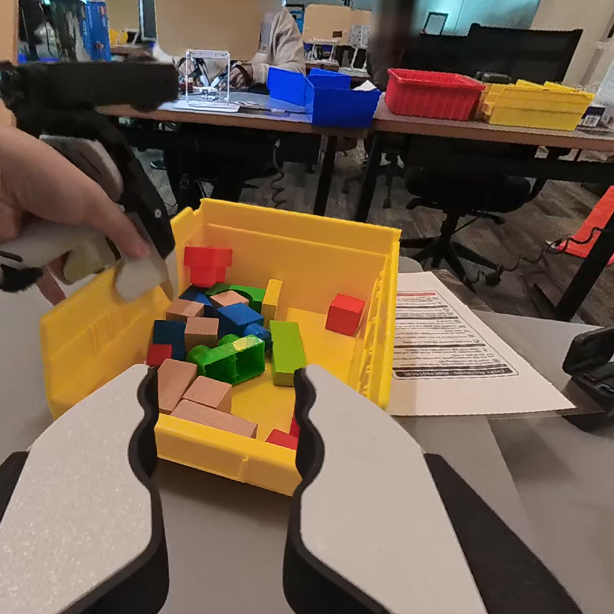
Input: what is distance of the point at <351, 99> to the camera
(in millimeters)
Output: 1582 mm
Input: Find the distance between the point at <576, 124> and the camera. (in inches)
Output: 70 in
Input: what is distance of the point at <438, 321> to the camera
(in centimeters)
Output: 55 cm
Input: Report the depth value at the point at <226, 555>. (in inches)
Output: 10 in
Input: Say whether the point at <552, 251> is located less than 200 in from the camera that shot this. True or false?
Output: True
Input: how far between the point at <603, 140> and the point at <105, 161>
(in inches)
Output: 70 in
